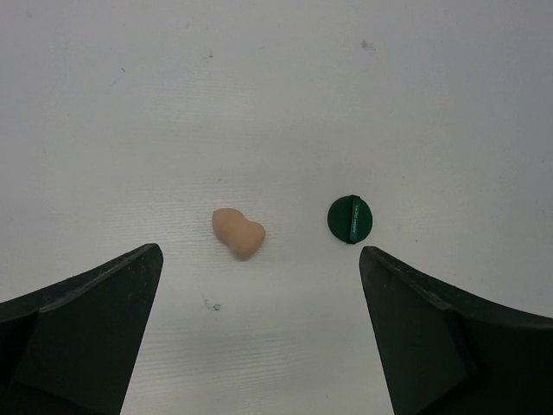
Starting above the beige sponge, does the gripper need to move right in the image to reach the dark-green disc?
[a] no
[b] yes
b
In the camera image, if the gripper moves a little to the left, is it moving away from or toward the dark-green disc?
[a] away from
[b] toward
a
